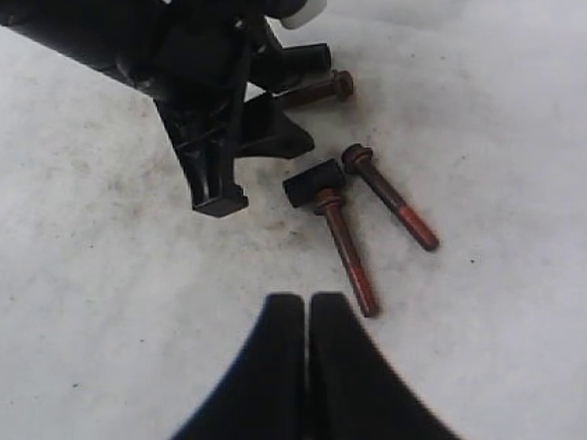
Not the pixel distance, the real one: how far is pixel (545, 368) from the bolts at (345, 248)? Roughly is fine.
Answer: The distance is about 12cm.
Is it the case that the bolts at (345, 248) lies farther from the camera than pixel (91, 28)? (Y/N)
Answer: Y
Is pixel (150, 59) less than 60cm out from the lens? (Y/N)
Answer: Y
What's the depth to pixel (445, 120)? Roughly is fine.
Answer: I'd say 39cm.
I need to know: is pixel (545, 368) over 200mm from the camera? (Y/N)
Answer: Y
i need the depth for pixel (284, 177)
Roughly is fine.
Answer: Depth: 41cm.
